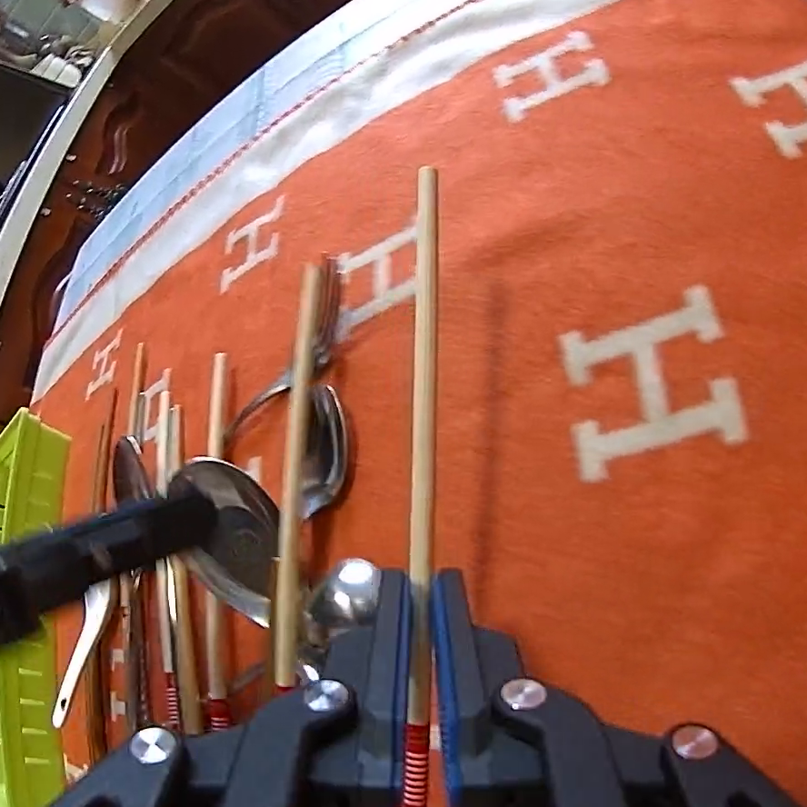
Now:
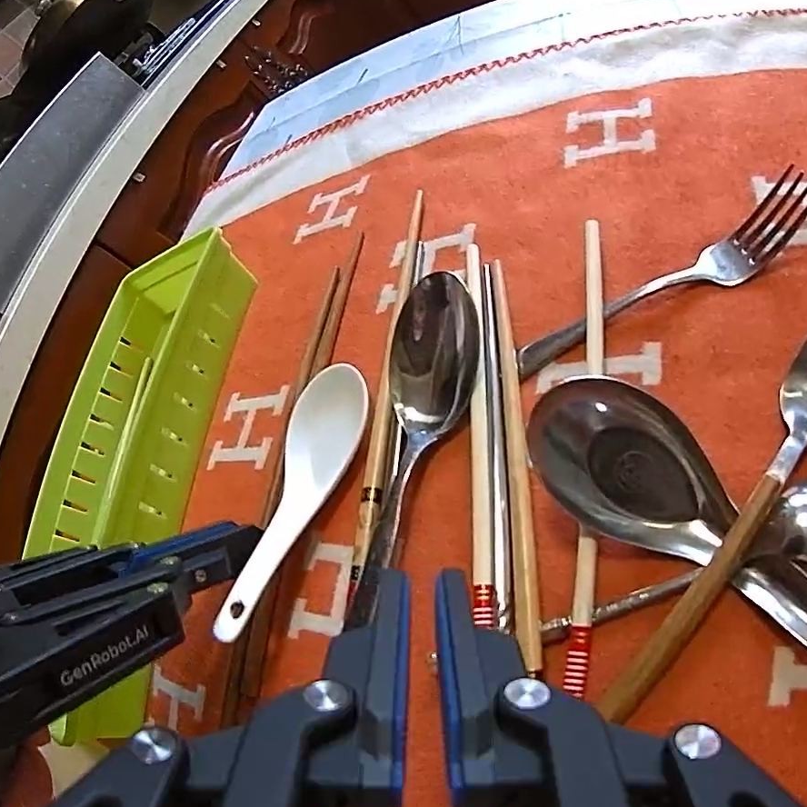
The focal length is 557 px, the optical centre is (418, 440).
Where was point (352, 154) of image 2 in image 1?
[115, 305]
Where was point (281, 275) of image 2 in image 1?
[81, 431]
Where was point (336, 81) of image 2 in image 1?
[118, 219]
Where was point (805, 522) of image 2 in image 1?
[342, 600]
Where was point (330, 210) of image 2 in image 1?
[103, 366]
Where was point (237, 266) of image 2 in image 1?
[50, 433]
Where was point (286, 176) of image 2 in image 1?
[82, 333]
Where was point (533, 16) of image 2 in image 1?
[240, 114]
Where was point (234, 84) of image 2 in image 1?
[62, 225]
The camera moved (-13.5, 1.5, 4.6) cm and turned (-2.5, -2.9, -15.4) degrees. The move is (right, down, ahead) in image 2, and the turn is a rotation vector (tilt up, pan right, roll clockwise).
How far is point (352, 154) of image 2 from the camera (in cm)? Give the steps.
Match in image 1: (115, 305)
Lens distortion: too large to triangulate
Depth ≈ 34.0 cm
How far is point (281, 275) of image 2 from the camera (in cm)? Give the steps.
Match in image 1: (81, 431)
Lens distortion: too large to triangulate
Depth ≈ 31.9 cm
